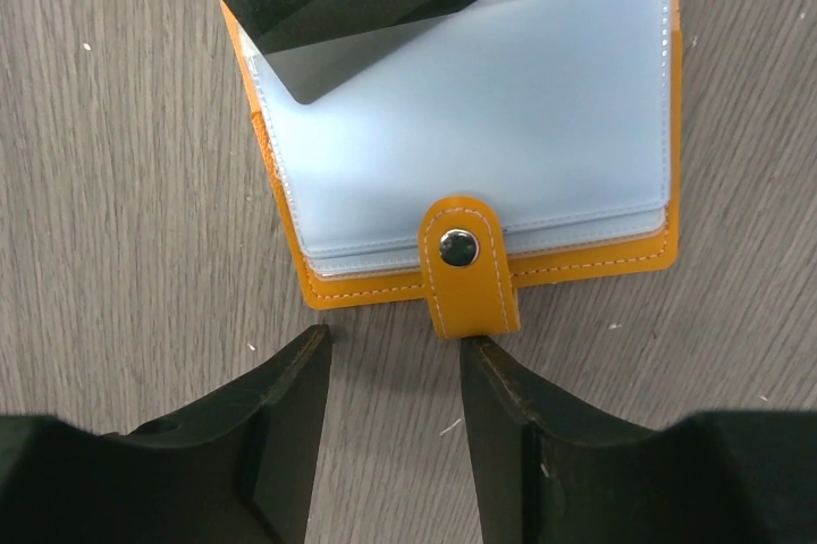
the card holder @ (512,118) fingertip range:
7.2 centimeters
